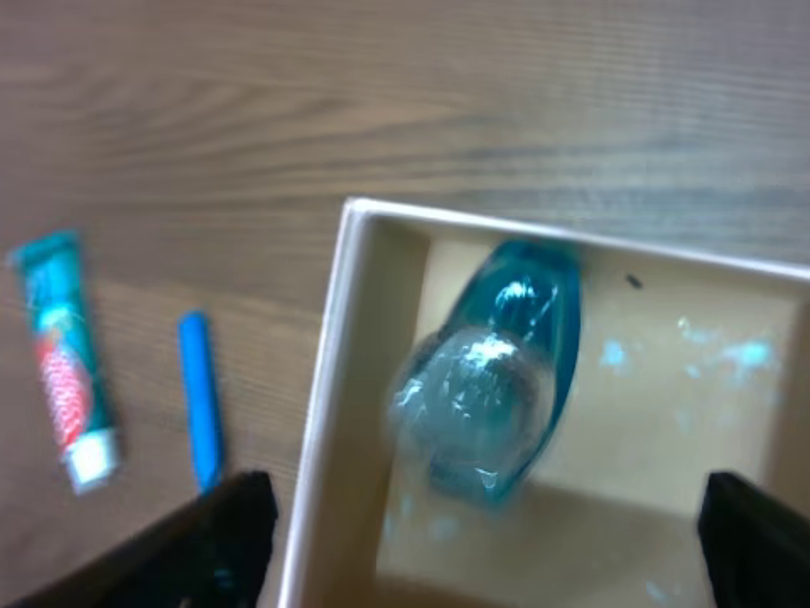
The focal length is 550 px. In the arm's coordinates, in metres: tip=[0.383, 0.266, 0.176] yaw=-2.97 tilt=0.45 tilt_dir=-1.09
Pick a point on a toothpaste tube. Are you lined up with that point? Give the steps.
Toothpaste tube: at (43, 260)
Where the gripper would land: (517, 410)
Offset right in the image ≈ -0.288 m
Offset up in the image ≈ 0.057 m
Image right, in the arm's axes = (cos(yaw), sin(yaw)) = (cos(-2.97), sin(-2.97)) = (-0.985, -0.171)
Image up, in the arm's axes = (-sin(yaw), cos(yaw)) = (0.171, -0.985)
Move = offset right × image right + offset up × image up = -0.288 × (-0.985, -0.171) + 0.057 × (0.171, -0.985) = (0.293, -0.007) m
Target = tip + move = (0.383, 0.266) + (0.293, -0.007) = (0.676, 0.259) m
Distance to move = √(0.293² + (-0.007)²) = 0.293 m
Lined up (within 0.02 m)? 0.293 ≥ 0.02, so no
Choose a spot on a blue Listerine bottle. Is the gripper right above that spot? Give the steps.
Blue Listerine bottle: at (481, 382)
Where the gripper would land: (517, 410)
Offset right in the image ≈ -0.012 m
Offset up in the image ≈ 0.009 m
Image right, in the arm's axes = (cos(yaw), sin(yaw)) = (cos(-2.97), sin(-2.97)) = (-0.985, -0.171)
Image up, in the arm's axes = (-sin(yaw), cos(yaw)) = (0.171, -0.985)
Move = offset right × image right + offset up × image up = -0.012 × (-0.985, -0.171) + 0.009 × (0.171, -0.985) = (0.013, -0.007) m
Target = tip + move = (0.383, 0.266) + (0.013, -0.007) = (0.396, 0.259) m
Distance to move = √(0.013² + (-0.007)²) = 0.015 m
Lined up (within 0.02 m)? 0.015 < 0.02, so yes
